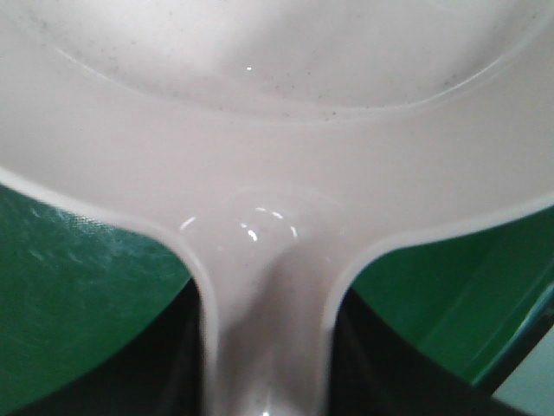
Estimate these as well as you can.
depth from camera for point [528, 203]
0.141 m
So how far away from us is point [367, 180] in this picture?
0.123 m
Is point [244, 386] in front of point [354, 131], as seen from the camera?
Yes
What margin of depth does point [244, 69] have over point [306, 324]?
0.044 m
